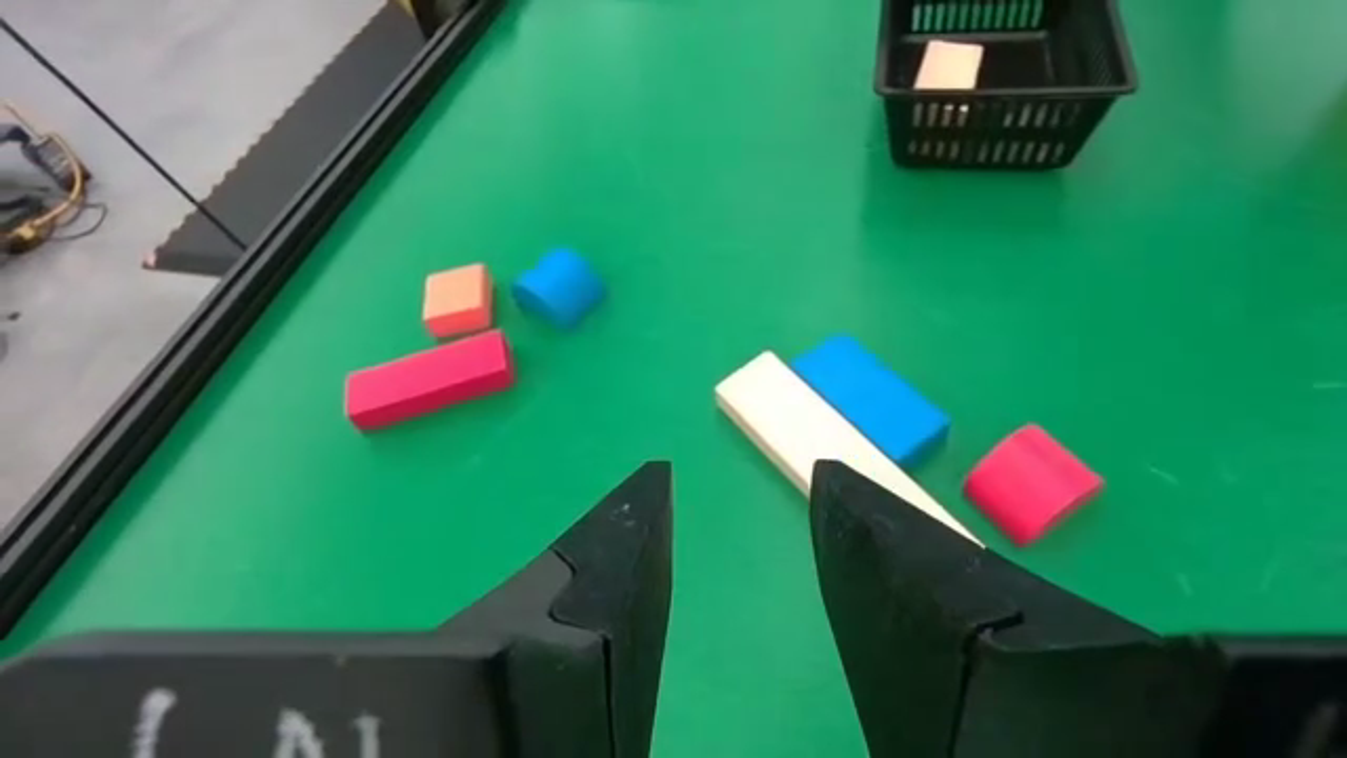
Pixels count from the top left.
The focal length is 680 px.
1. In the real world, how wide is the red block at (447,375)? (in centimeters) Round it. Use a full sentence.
Side to side, the width of the red block at (447,375) is about 3 cm.
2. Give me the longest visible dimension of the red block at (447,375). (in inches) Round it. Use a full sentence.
Physically, the red block at (447,375) is about 3 in in length.
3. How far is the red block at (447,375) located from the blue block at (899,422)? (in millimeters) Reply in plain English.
Straight-line distance, the red block at (447,375) to the blue block at (899,422): 195 mm.
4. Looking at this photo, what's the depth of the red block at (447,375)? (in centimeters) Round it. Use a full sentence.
The red block at (447,375) is at a depth of 31 cm.
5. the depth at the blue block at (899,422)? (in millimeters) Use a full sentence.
The distance from the camera to the blue block at (899,422) is 259 mm.
